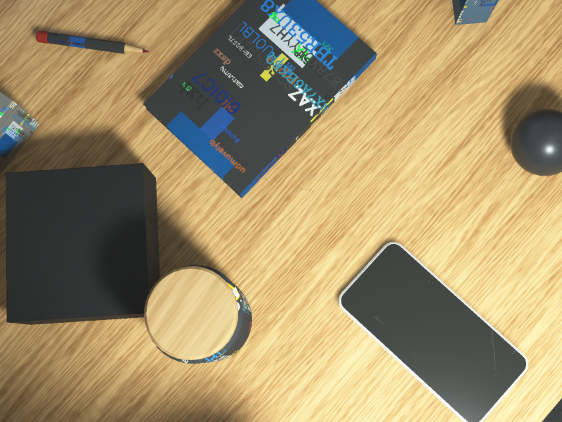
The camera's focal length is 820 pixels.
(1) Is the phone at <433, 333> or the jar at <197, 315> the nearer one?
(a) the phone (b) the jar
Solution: b
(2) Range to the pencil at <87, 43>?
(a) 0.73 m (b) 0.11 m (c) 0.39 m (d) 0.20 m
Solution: a
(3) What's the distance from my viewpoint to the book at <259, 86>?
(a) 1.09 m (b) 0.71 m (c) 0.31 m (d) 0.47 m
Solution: b
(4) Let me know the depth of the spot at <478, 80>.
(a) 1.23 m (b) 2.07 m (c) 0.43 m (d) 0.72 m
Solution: d
